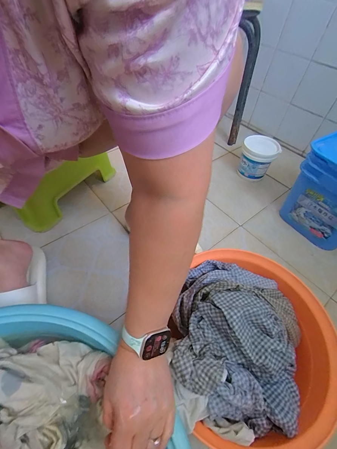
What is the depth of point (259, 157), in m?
0.762
